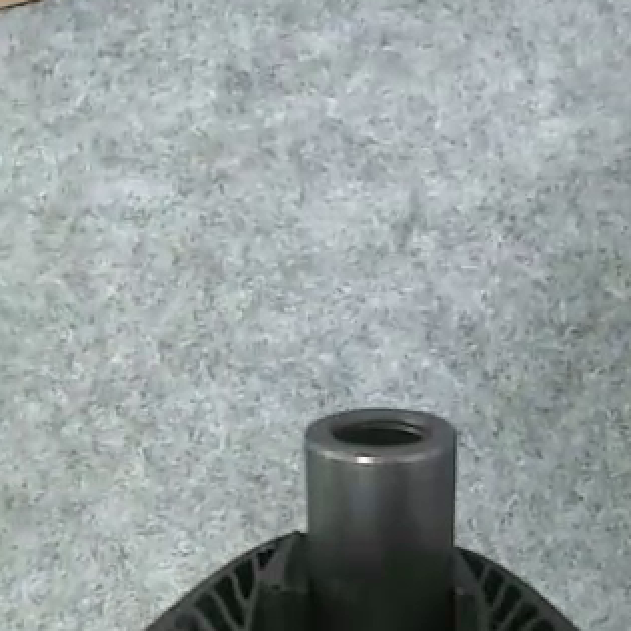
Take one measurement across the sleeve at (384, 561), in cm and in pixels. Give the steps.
Real size ≈ 1.9 cm
Endpoints: (311, 561), (451, 561)
Size in pixels = 451 - 311 = 140 px
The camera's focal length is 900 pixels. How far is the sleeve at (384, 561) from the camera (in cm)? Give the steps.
Distance from the camera = focal length × real size / size in pixels = 900 × 1.9 / 140 = 12.2 cm
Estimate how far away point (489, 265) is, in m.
0.232
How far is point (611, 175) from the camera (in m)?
0.232
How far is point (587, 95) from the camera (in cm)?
23.8
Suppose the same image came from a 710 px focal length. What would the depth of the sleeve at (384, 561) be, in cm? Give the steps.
Distance from the camera = focal length × real size / size in pixels = 710 × 1.9 / 140 = 9.6 cm
